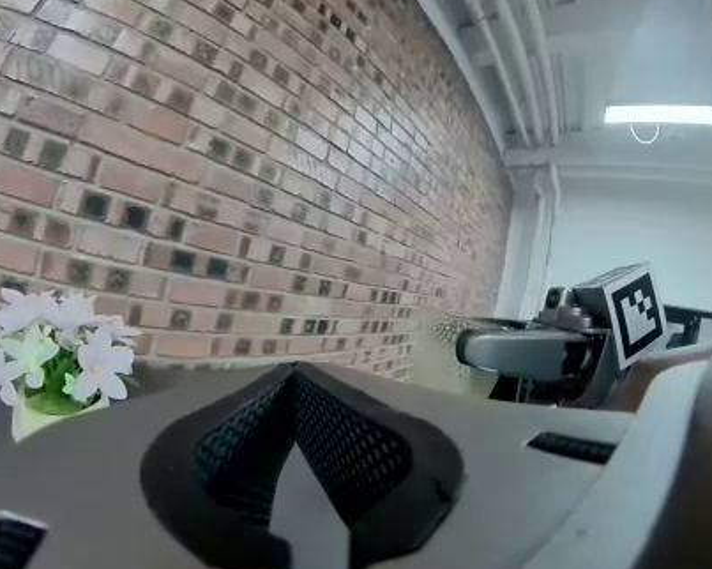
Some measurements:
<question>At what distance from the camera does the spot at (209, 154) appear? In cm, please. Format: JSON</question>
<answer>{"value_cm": 43}</answer>
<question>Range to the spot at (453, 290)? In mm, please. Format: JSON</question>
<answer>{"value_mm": 1684}</answer>
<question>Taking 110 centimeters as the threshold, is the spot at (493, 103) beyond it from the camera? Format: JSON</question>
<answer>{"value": true}</answer>
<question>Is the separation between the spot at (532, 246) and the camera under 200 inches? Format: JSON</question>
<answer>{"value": true}</answer>
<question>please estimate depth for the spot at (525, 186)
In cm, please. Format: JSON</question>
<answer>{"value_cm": 286}</answer>
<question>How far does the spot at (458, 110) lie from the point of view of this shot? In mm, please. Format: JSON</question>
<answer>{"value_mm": 1317}</answer>
